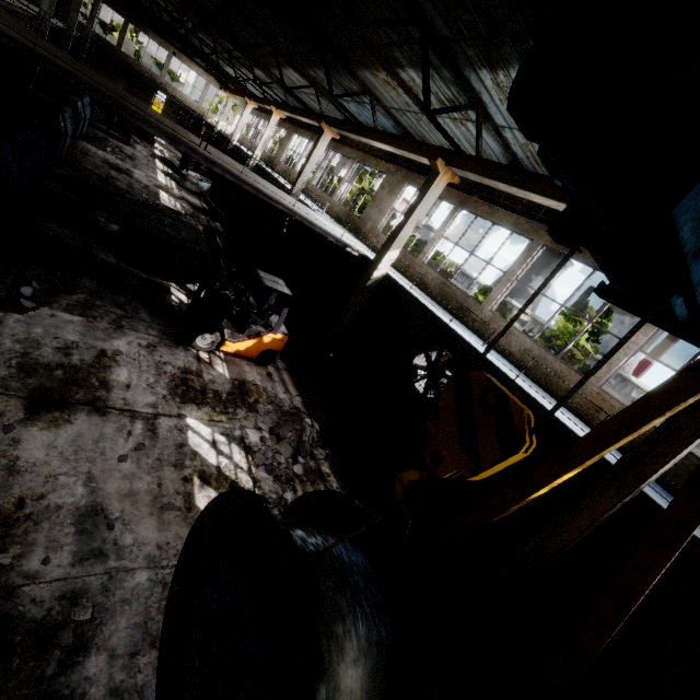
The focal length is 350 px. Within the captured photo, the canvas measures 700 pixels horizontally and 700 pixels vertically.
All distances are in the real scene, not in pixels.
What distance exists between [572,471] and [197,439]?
21.7 feet

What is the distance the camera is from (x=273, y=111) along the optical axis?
25.1 metres

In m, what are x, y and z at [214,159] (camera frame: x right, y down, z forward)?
(-4.00, -5.65, 10.37)

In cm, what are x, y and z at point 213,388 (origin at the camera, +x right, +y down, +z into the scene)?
(-324, 92, 832)

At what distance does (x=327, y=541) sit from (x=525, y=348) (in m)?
9.97

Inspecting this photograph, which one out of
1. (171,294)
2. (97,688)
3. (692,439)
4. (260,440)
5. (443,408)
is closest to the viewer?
(443,408)

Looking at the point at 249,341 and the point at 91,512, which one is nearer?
the point at 91,512

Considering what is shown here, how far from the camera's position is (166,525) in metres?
5.14

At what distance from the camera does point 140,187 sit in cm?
1831

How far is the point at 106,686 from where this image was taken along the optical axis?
3.53 m

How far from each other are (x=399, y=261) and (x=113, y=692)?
15.2m

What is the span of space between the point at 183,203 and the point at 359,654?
2334cm

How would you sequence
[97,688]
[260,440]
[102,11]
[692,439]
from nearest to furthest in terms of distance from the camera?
1. [97,688]
2. [692,439]
3. [260,440]
4. [102,11]

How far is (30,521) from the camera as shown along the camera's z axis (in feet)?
14.0

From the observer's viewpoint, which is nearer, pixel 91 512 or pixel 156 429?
pixel 91 512

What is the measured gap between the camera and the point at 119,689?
11.7 feet

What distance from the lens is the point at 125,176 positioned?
18.3 metres

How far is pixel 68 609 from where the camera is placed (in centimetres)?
383

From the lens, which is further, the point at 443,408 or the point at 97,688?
the point at 97,688

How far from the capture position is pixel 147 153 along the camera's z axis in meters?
26.5

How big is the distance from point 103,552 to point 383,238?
15.8 meters

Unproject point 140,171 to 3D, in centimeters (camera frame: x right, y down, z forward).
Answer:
(-1261, -1077, 2108)

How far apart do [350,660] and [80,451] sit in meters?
5.25
